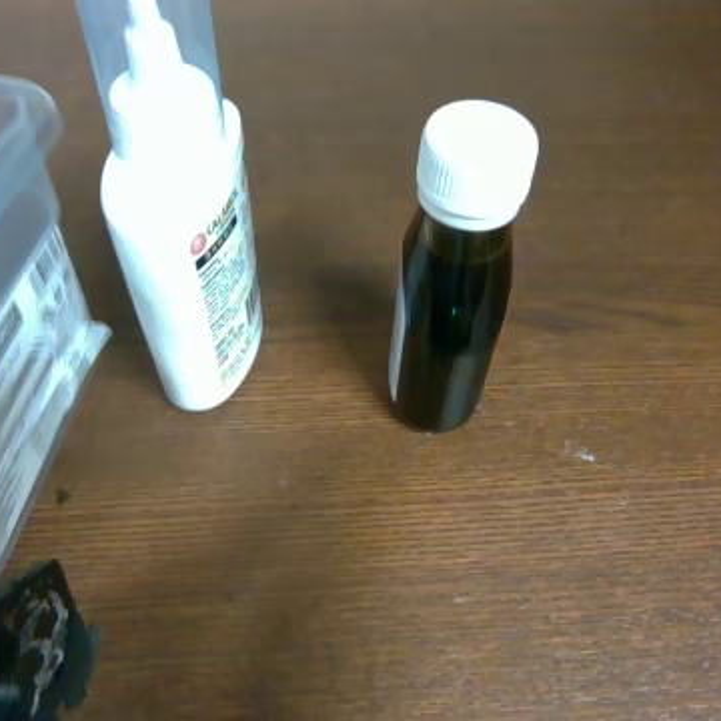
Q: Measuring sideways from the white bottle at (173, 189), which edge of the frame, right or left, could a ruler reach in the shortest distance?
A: left
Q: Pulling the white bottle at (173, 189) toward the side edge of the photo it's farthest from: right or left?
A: right
